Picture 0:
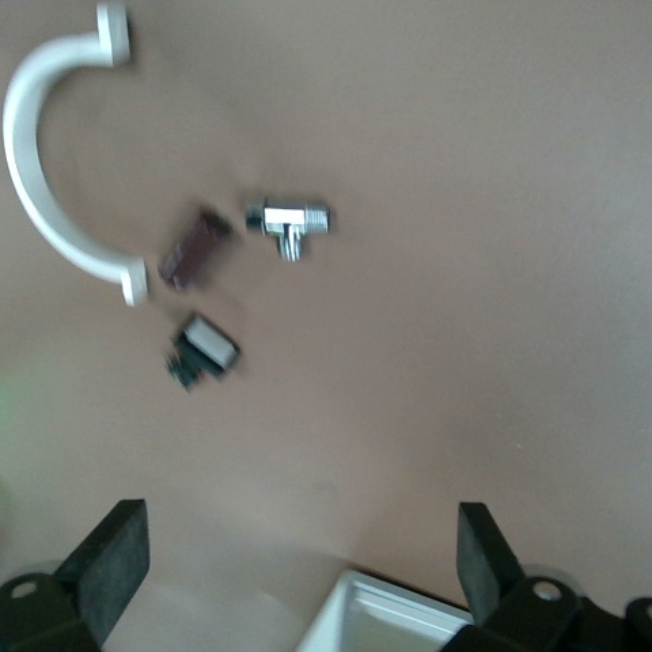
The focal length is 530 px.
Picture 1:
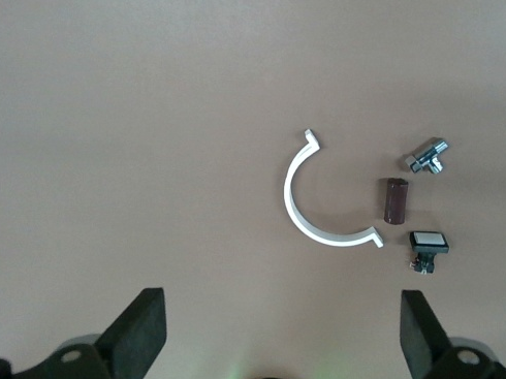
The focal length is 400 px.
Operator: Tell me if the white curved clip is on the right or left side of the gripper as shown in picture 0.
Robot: left
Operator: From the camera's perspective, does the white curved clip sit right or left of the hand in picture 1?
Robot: right
